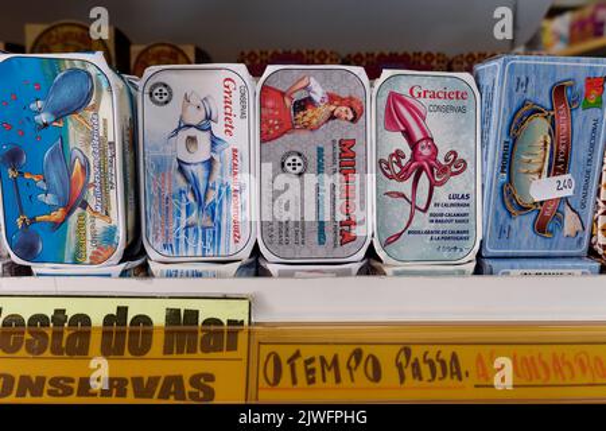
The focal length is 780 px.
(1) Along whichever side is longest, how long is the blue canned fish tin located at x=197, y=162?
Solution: About 0.104 m
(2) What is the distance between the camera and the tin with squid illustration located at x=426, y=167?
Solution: About 0.422 m
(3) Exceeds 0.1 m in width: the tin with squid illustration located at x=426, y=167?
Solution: No
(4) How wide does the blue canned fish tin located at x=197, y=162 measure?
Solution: About 0.060 m
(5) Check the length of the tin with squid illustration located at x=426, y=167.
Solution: About 0.103 m
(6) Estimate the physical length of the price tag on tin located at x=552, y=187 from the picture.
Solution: About 0.024 m
